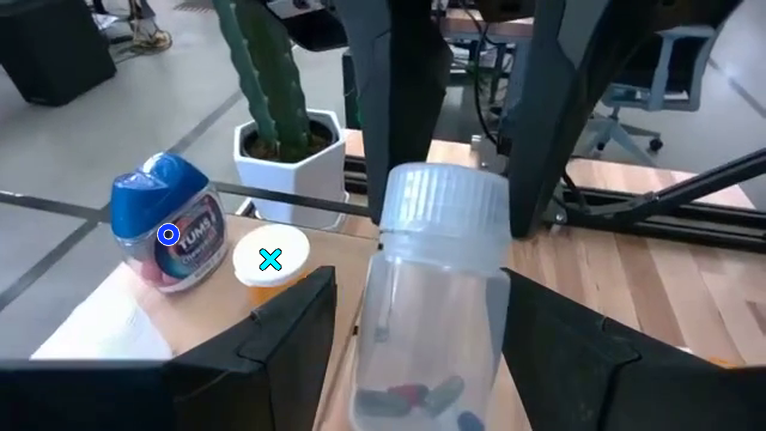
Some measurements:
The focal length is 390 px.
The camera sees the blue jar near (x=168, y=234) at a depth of 250 mm.
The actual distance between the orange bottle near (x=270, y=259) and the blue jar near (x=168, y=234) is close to 77 mm.
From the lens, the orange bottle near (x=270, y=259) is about 229 mm away.
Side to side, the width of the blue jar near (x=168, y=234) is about 72 mm.
